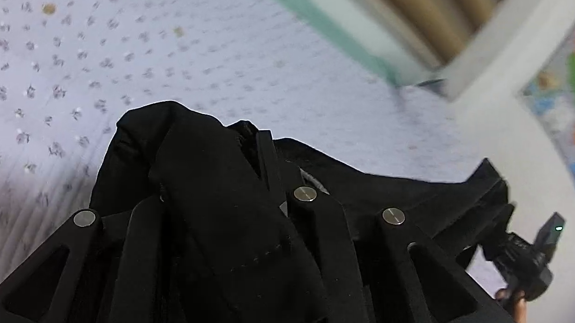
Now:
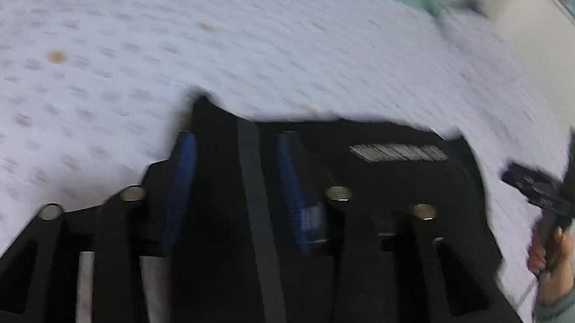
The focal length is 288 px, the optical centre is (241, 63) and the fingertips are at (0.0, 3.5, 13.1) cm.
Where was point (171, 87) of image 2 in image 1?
[135, 66]
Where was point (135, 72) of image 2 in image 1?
[109, 43]
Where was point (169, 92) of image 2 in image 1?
[132, 70]
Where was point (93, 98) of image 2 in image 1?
[68, 51]
